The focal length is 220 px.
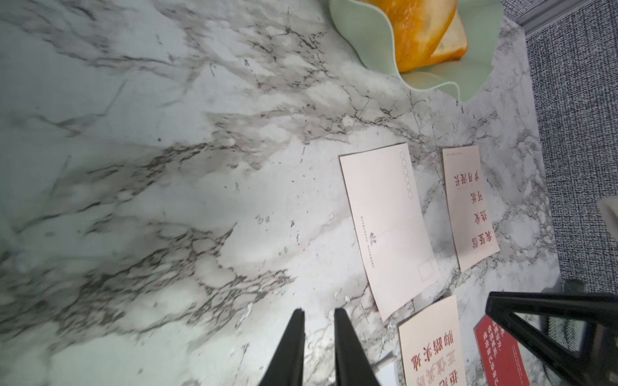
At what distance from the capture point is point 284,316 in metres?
0.154

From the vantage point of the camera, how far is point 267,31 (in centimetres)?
16.4

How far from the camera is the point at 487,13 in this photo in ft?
0.697

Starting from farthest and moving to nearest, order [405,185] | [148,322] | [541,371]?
1. [541,371]
2. [405,185]
3. [148,322]

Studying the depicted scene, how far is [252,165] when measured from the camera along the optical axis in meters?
0.151

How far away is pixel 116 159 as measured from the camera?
0.383 feet

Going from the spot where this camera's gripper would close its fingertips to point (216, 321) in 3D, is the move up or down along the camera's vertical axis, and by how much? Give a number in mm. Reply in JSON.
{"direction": "down", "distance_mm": 22}

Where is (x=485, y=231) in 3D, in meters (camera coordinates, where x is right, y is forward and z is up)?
(0.228, 0.291, -0.043)

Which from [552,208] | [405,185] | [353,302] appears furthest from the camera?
[552,208]

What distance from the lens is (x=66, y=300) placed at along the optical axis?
0.104m

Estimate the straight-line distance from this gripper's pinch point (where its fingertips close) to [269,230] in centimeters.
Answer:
7.2

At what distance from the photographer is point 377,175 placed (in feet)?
0.675

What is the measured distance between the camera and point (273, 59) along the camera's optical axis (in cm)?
16.5

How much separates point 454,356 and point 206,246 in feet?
0.923

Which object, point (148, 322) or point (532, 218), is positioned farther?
point (532, 218)

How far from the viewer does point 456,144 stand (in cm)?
27.4

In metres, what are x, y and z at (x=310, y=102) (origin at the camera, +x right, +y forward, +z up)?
(-0.004, 0.177, 0.073)

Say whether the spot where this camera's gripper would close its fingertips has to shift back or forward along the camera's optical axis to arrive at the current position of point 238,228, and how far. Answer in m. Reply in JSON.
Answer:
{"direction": "forward", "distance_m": 0.048}

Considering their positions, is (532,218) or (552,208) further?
(552,208)

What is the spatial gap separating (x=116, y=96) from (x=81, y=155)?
0.114 feet

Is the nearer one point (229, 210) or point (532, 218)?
point (229, 210)

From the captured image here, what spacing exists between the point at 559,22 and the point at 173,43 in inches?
25.96

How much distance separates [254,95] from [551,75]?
24.15 inches

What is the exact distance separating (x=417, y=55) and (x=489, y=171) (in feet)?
0.755

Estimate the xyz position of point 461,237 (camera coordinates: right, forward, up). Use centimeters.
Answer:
(17.6, 26.2, -4.6)

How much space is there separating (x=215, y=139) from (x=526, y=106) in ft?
1.745

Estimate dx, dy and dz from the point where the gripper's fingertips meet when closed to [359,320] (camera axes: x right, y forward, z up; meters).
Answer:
(0.037, 0.089, -0.048)
